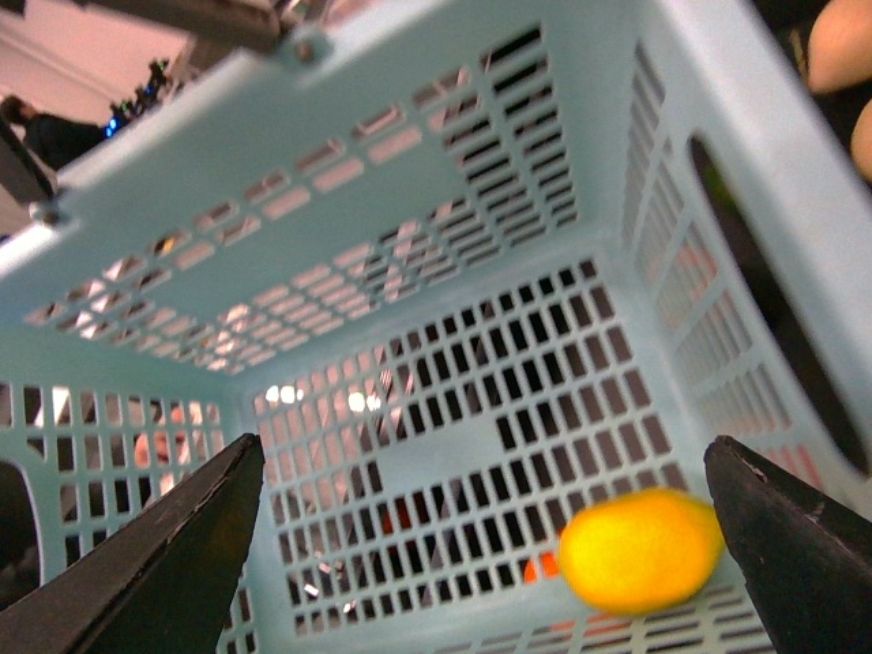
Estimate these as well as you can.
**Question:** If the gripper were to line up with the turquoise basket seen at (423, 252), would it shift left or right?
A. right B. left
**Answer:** B.

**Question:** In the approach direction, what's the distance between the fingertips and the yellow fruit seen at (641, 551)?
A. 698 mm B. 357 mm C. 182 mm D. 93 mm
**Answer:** D.

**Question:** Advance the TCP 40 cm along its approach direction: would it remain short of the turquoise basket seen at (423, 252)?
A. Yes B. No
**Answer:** B.

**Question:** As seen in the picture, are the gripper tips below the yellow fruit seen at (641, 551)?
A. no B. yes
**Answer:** A.

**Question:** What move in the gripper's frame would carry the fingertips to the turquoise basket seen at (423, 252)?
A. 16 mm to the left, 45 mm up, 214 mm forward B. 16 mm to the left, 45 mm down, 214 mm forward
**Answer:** B.

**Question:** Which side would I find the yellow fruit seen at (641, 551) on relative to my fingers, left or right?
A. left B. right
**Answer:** B.

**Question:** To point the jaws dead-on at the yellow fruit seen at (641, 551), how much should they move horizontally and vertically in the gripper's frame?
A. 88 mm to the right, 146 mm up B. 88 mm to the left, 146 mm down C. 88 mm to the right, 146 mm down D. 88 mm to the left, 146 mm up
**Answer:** C.

